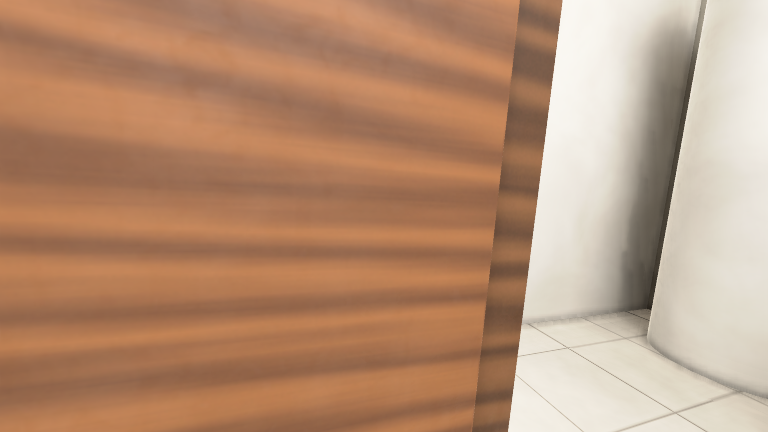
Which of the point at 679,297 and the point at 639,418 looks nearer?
the point at 639,418

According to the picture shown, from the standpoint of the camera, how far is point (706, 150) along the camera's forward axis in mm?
939

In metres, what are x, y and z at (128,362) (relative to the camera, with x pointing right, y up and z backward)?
(-0.171, -0.098, -0.199)

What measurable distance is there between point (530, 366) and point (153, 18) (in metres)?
1.111

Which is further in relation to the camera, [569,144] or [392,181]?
[569,144]

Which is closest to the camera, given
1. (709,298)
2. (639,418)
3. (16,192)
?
(16,192)

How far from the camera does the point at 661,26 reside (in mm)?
1236

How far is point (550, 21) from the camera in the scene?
0.978 ft

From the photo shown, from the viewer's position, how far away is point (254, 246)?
21.5cm

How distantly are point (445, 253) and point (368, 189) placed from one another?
0.307 feet

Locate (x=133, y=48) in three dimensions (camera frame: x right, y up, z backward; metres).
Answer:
(-0.150, 0.101, -0.178)

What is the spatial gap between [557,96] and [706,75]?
0.422 metres

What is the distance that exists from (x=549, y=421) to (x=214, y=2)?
94.8 cm

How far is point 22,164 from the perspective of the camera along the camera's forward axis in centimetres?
16.9

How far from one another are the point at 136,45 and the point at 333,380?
0.273m

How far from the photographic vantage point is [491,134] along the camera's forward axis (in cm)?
26.9

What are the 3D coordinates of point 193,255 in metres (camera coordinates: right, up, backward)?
(-0.130, -0.027, -0.203)

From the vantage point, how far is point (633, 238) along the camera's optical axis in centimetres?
135.6

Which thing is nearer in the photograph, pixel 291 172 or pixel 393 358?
pixel 291 172

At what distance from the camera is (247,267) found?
0.708ft

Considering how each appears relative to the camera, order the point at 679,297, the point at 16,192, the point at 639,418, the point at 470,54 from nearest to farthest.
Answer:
the point at 16,192 → the point at 470,54 → the point at 639,418 → the point at 679,297

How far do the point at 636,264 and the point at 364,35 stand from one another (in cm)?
170.9

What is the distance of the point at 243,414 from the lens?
229mm
